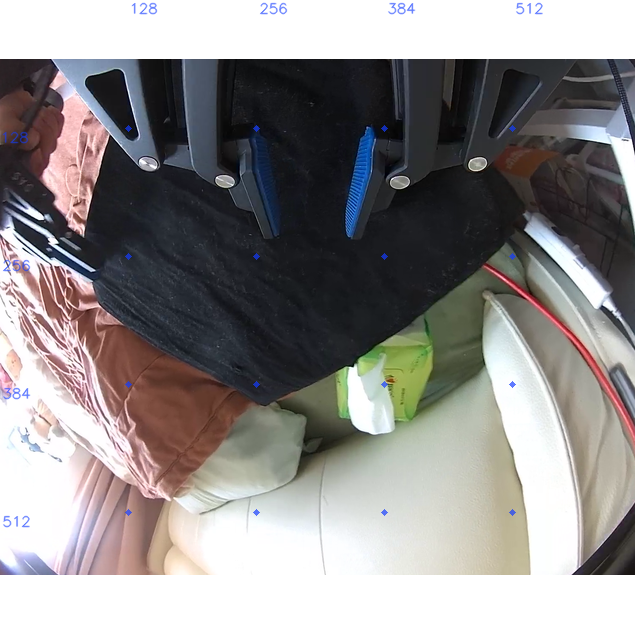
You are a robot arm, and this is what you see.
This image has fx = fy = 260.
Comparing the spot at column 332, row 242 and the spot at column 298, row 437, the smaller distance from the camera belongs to the spot at column 332, row 242.
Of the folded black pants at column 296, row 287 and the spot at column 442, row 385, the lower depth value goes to the folded black pants at column 296, row 287.
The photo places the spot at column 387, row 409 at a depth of 0.237 m.
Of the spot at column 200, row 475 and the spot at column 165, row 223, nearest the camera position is the spot at column 165, row 223.
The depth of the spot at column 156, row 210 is 0.134 m.
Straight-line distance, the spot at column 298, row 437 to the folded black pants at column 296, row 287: 0.282 m.
